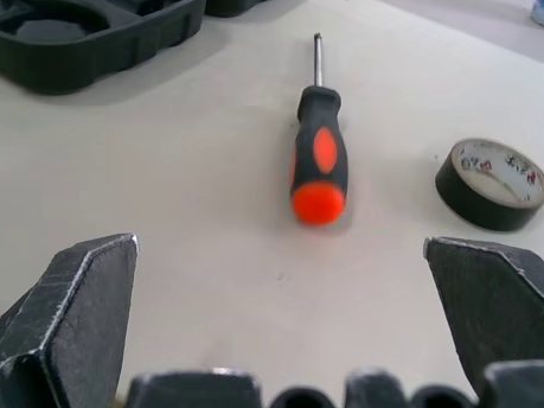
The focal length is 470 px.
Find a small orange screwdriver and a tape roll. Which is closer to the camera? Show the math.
Small orange screwdriver: pixel (321, 172), depth ≈ 20.2 cm
Tape roll: pixel (490, 184), depth ≈ 23.9 cm
Comparison: 20.2 < 23.9
Answer: small orange screwdriver
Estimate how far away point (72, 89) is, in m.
0.247
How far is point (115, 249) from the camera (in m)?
0.088
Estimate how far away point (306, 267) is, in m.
0.193
